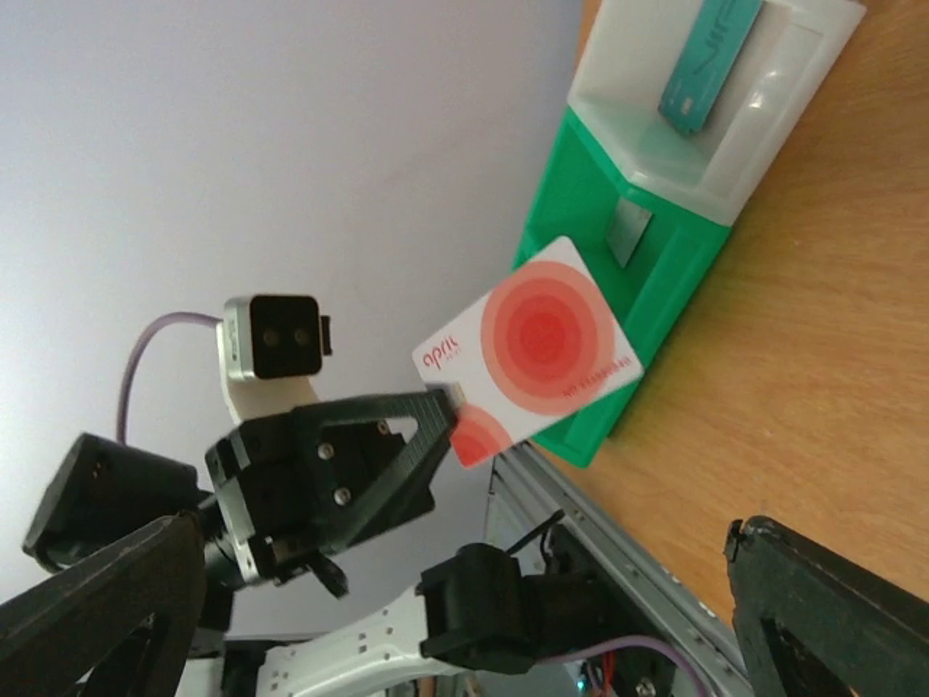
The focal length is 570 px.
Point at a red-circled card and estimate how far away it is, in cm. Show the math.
Position in the image: (540, 347)
Edge pixels: (485, 295), (555, 421)
Span in pixels = √((555 − 485)² + (421 − 295)²) = 144 px
Real span ≈ 5.3 cm
Distance from the camera = focal length × real span ÷ span in pixels = 570 × 5.3 ÷ 144 = 21.0 cm
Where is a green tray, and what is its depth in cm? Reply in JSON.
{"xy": [582, 188], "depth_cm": 49.2}
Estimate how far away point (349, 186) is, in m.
0.670
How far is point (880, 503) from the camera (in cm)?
26.5
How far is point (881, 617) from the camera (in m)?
0.062
